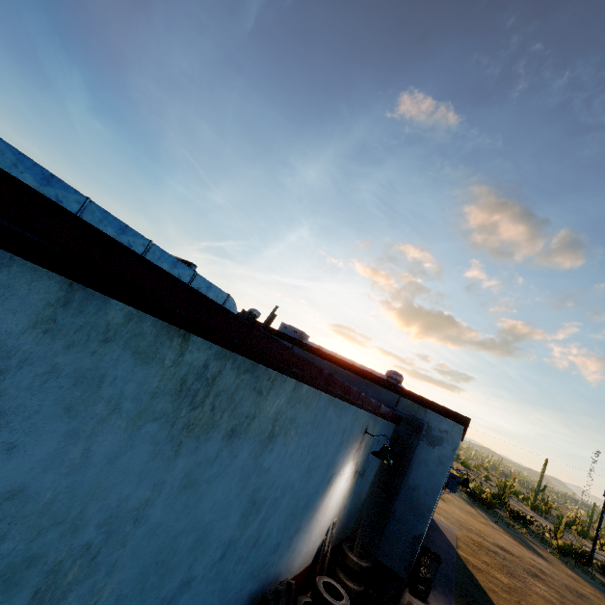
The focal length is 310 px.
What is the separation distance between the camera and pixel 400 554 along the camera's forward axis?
25.7 ft

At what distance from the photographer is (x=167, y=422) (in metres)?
2.18

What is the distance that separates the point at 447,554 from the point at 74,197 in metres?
18.3

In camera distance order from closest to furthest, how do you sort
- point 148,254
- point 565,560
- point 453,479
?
point 148,254 → point 453,479 → point 565,560

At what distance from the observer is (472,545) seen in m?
17.2

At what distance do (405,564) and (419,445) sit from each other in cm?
279

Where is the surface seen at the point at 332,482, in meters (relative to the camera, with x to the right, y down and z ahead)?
(0.56, 3.36, 5.75)

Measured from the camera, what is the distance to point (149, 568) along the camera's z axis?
2.48 m

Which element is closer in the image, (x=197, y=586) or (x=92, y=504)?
(x=92, y=504)

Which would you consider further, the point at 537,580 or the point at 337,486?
the point at 537,580

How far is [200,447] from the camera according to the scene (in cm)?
254

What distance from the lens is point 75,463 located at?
1737 millimetres

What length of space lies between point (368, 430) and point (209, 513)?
4517 mm

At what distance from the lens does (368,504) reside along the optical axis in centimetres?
856

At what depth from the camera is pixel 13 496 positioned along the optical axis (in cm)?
154

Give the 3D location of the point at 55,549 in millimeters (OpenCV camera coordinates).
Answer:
(-1439, 1442, 1792)

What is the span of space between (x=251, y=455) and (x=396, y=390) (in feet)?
23.3

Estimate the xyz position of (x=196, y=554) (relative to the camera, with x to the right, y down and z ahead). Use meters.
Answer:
(-1.01, 2.40, 2.93)

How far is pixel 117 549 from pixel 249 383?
1.44 meters

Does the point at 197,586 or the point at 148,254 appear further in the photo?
the point at 148,254

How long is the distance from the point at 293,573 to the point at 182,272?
570cm

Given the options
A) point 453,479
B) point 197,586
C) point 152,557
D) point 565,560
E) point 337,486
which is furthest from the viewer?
point 565,560

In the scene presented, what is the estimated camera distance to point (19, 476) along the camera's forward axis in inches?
60.2
